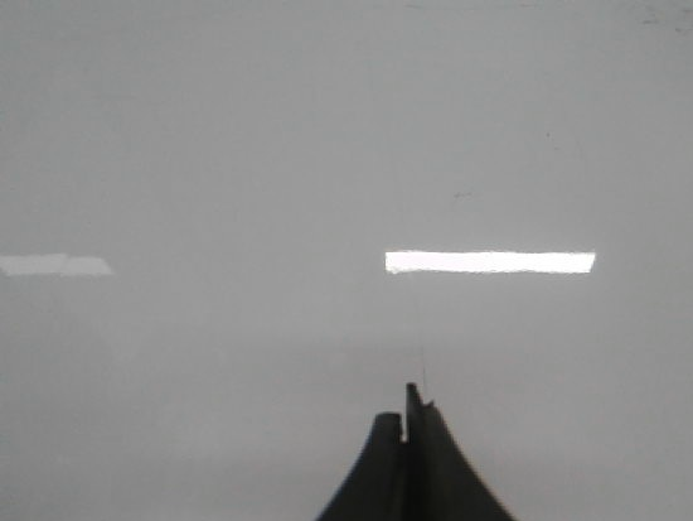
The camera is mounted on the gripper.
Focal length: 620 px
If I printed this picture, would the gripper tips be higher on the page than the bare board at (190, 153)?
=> no
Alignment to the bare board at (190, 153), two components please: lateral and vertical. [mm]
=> left: 114; up: 22
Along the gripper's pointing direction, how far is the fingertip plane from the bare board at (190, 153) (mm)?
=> 232
